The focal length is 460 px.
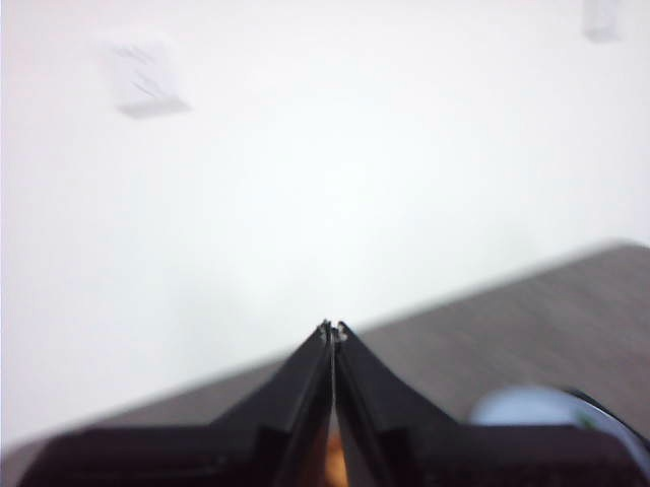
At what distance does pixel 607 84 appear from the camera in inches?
36.75

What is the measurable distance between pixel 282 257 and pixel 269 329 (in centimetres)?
14.2

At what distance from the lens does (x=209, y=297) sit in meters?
0.773

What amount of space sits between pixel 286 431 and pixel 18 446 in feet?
2.828

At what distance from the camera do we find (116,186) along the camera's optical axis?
0.656 m

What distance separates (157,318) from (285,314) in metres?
0.220

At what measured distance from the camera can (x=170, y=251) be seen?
718 millimetres

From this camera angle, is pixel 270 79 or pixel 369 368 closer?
pixel 369 368

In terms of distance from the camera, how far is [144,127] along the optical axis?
643 millimetres

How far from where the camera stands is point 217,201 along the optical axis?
72.1 centimetres

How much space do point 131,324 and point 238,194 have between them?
0.876 feet

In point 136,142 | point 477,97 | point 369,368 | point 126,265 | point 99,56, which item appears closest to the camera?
point 369,368

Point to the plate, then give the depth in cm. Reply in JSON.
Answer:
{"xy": [529, 407], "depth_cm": 66.0}

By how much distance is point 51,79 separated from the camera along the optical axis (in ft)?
1.913

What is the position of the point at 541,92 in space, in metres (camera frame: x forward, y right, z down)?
(0.882, 0.398, -0.289)

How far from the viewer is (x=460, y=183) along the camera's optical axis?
35.10 inches

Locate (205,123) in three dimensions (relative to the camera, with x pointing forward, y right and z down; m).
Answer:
(0.673, -0.185, -0.176)

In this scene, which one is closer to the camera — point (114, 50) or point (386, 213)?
point (114, 50)
